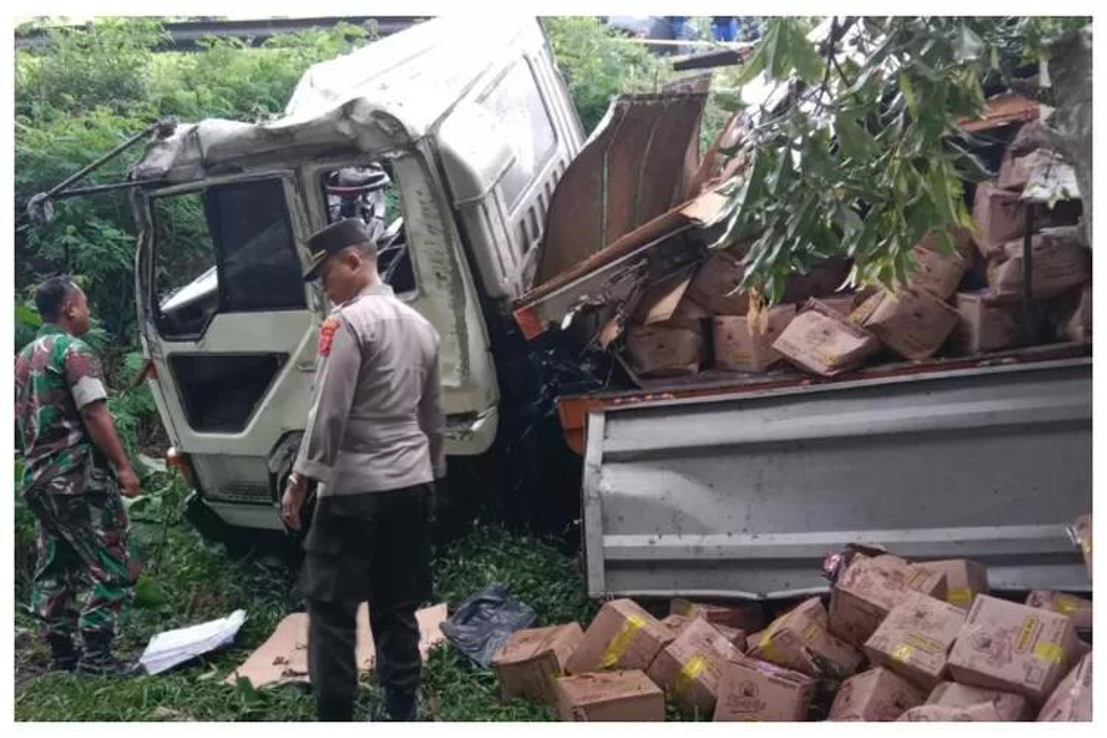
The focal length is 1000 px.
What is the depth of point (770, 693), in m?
2.27
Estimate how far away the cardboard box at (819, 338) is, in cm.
253.1
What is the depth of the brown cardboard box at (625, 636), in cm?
240.2
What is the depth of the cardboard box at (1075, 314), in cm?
238.1
